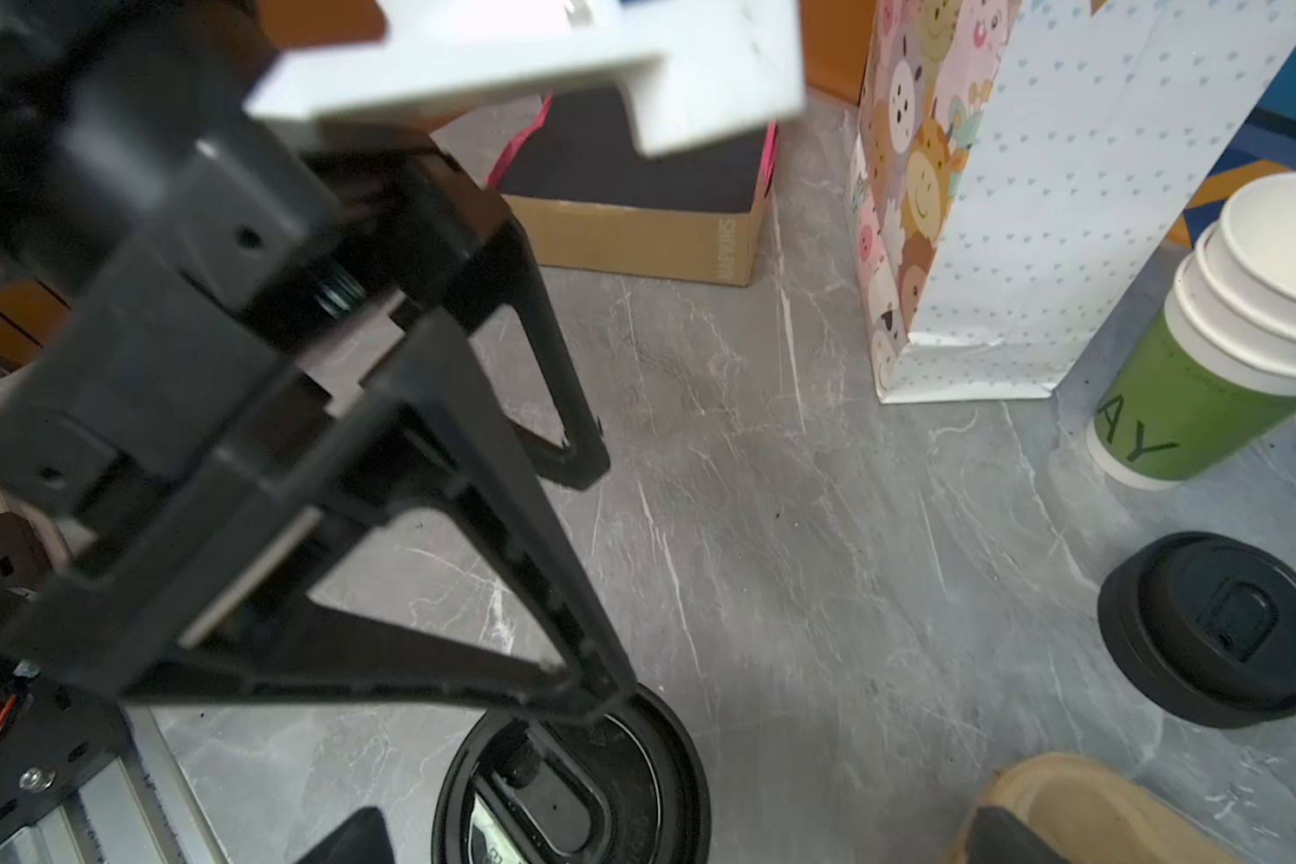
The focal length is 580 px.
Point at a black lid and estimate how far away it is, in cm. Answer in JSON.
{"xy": [1214, 622], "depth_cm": 27.9}
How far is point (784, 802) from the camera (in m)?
0.284
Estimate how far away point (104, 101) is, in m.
0.084
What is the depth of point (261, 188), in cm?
7.0
